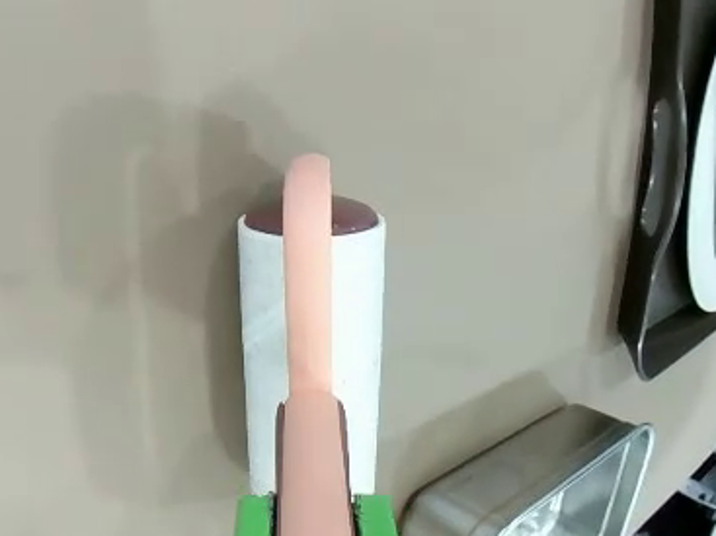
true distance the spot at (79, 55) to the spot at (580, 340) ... 0.338m.
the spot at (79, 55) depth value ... 0.171m.
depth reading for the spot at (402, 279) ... 0.286m.
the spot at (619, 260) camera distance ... 0.428m.
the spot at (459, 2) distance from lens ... 0.265m.
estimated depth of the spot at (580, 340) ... 0.418m.
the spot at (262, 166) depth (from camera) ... 0.223m.
